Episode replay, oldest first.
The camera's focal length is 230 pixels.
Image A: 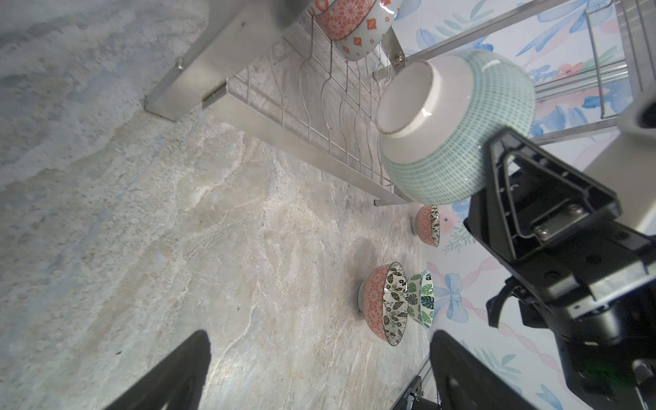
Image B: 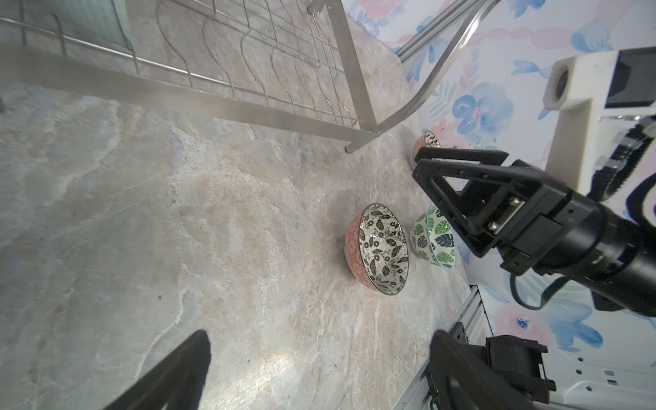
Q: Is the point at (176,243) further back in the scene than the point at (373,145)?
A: no
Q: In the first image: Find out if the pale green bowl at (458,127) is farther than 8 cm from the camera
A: yes
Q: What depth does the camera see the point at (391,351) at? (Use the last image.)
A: 35.5 cm
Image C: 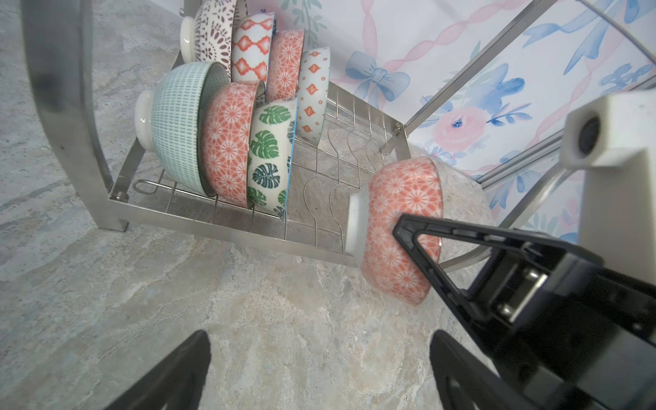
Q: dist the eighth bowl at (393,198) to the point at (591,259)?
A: 9.6 cm
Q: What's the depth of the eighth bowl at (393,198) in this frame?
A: 15.8 cm
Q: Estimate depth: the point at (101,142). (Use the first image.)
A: 14.1 cm
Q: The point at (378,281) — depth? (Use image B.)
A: 33.3 cm
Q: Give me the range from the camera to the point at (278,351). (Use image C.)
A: 24.3 cm
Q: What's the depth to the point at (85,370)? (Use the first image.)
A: 12.9 cm
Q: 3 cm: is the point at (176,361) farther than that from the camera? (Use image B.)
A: yes
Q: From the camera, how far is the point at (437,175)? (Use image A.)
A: 15.7 cm
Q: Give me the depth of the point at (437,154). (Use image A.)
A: 15.1 cm
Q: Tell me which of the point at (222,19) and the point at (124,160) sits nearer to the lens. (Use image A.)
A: the point at (222,19)
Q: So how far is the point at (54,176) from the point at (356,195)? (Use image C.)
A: 27.6 cm
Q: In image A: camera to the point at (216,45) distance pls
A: 10.8 cm
